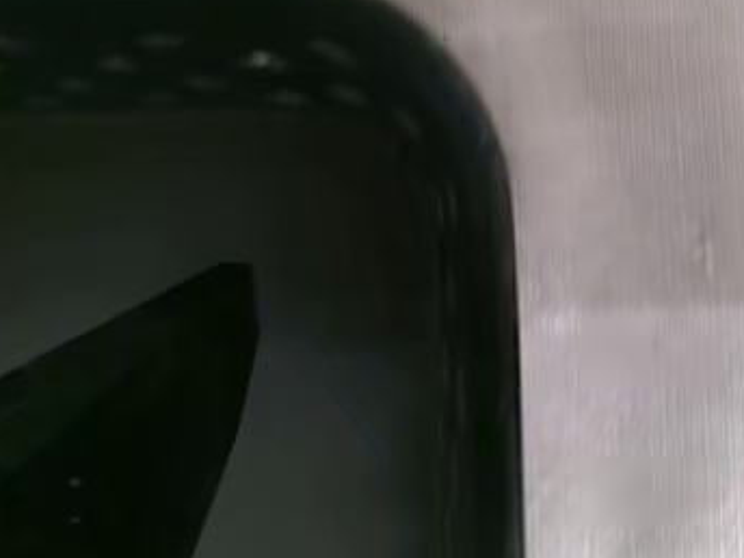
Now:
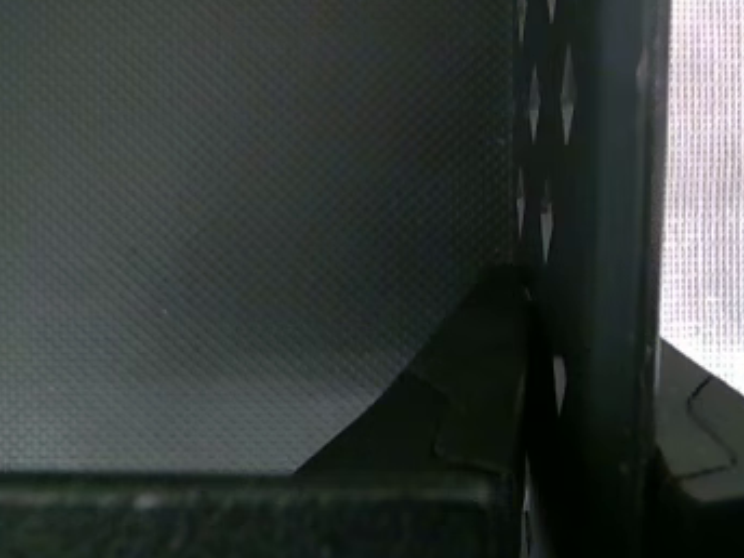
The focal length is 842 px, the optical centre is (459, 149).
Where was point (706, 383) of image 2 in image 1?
on the gripper
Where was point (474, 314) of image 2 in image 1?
on the gripper
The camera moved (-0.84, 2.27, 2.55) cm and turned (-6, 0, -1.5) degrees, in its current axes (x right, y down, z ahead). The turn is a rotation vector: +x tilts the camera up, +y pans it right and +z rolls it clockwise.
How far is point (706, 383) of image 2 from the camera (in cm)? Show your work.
Same point in image 1: it moves with the camera, so can't triangulate
Depth ≈ 7.2 cm
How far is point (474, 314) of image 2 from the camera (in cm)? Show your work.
Same point in image 1: it moves with the camera, so can't triangulate
Depth ≈ 8.9 cm
